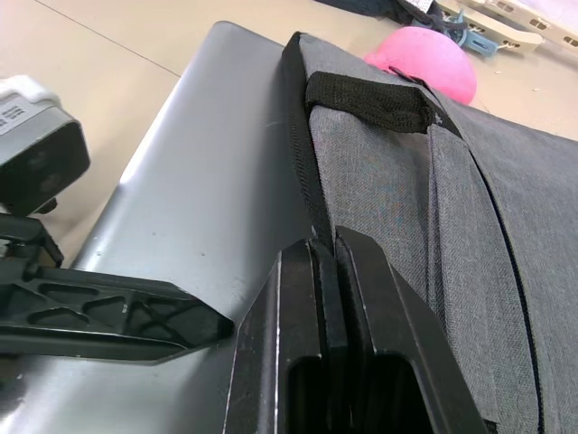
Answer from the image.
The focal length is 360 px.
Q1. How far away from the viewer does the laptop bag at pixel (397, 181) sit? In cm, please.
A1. 12.6cm, roughly.

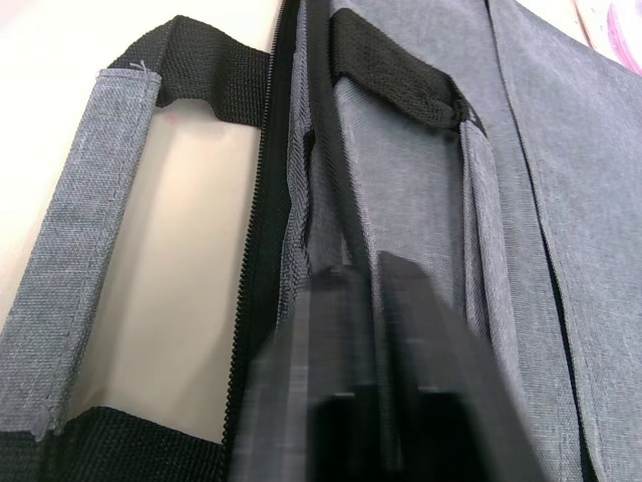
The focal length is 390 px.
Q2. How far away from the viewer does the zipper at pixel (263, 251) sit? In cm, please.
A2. 10.3cm, roughly.

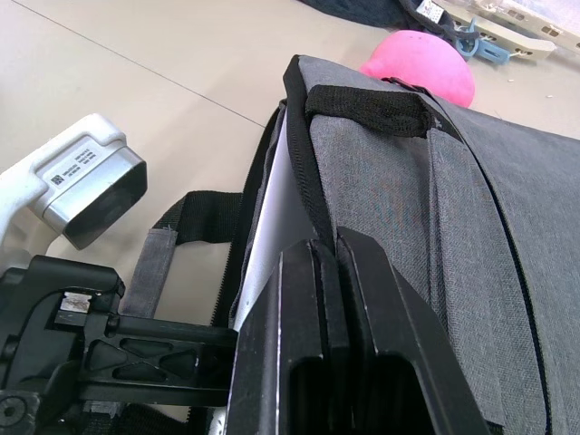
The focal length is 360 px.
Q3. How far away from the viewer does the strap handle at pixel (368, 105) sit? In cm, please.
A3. 13.4cm, roughly.

